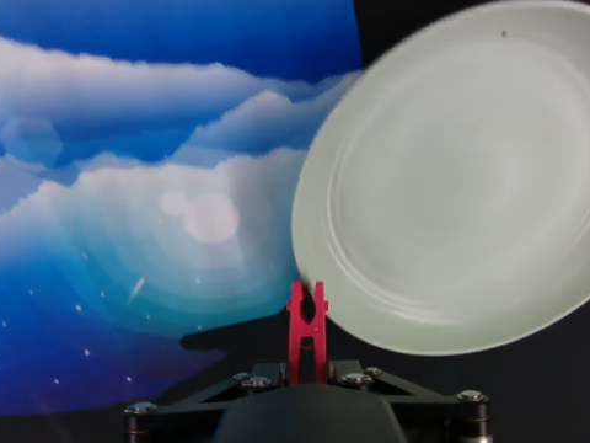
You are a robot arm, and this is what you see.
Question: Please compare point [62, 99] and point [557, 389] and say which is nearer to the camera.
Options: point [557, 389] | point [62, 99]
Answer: point [62, 99]

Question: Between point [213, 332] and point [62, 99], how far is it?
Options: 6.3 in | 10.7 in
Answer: 6.3 in

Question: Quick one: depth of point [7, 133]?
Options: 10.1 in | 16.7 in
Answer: 10.1 in

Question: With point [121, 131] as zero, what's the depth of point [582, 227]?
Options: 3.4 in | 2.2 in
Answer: 2.2 in

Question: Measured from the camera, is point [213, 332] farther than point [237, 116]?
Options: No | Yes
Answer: Yes

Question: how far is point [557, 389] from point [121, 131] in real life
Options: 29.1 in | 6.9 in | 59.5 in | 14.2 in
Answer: 14.2 in

